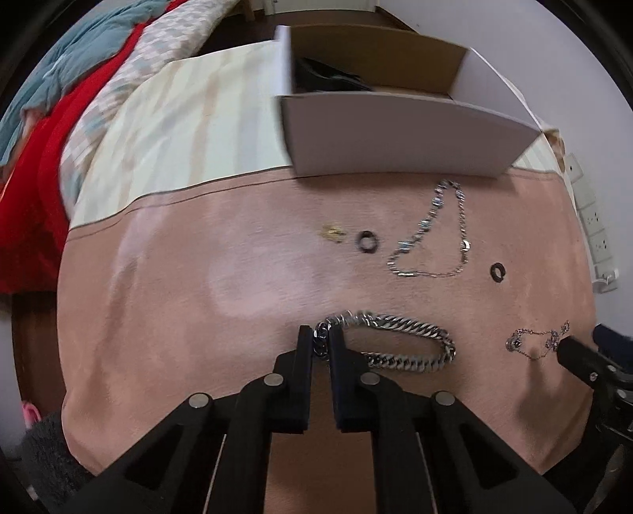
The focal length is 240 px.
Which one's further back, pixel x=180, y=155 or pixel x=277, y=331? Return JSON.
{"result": "pixel x=180, y=155"}
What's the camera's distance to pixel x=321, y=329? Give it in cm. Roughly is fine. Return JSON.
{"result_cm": 13}
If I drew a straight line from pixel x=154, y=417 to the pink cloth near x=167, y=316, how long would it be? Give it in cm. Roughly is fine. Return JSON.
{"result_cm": 8}
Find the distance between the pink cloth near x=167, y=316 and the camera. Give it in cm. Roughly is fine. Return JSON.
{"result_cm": 13}
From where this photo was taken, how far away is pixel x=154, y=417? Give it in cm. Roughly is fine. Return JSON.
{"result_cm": 11}
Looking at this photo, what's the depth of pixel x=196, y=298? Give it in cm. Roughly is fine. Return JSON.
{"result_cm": 14}
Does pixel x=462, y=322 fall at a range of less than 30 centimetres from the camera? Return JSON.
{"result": true}
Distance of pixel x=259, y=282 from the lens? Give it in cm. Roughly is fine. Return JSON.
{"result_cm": 14}
